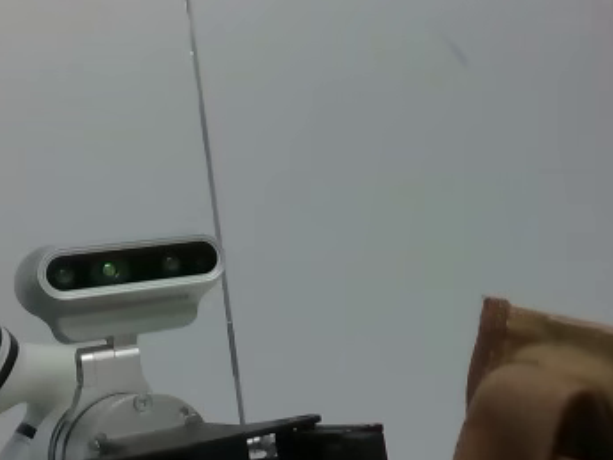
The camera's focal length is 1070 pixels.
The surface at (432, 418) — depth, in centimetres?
96.3cm.

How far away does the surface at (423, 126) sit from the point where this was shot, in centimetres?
97.7cm.

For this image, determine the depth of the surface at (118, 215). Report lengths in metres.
0.892m.

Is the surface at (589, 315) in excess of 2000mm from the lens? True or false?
False.

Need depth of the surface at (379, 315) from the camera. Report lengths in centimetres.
95.4cm.

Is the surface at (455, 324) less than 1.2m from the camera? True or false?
True.

